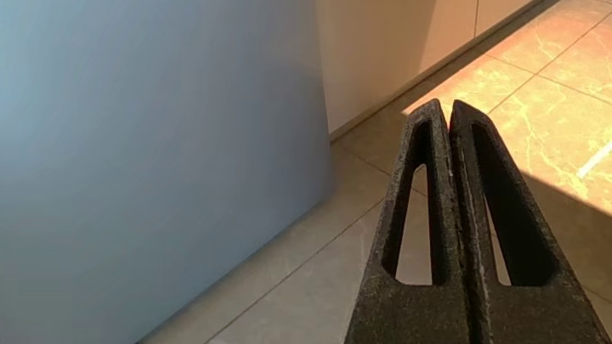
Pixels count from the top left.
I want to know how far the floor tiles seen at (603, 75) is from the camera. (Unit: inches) 55.7 in
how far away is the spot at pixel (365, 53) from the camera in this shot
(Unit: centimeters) 116.1 cm
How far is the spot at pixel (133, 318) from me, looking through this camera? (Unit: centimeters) 94.2 cm
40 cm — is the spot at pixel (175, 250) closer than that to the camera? no
